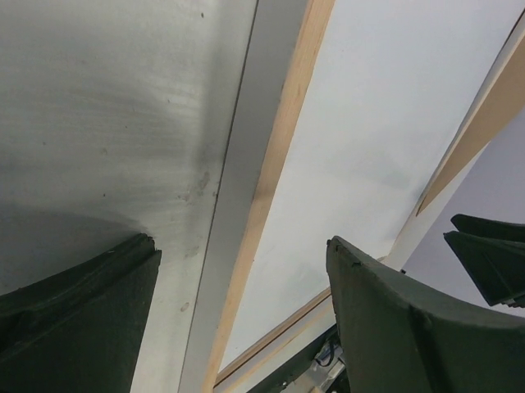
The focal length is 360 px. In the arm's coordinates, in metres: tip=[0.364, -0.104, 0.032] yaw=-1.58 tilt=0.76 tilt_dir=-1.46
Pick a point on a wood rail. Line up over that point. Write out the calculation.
Wood rail: at (278, 155)
Going straight down, the gripper lands at: (201, 208)
Offset right in the picture ≈ 0.028 m
Offset up in the picture ≈ 0.027 m
Picture right, in the arm's axes = (cos(yaw), sin(yaw)) = (cos(-1.58), sin(-1.58)) = (-0.009, -1.000)
Picture up, in the arm's axes = (-sin(yaw), cos(yaw)) = (1.000, -0.009)
Move = offset right · picture right + offset up · picture up = 0.028 · (-0.009, -1.000) + 0.027 · (1.000, -0.009) = (0.027, -0.028) m
New position = tip + move = (0.364, -0.104) + (0.027, -0.028) = (0.391, -0.132) m
Length of the move = √(0.027² + (-0.028)²) = 0.039 m
Lined up already (within 0.02 m)? 0.039 ≥ 0.02, so no
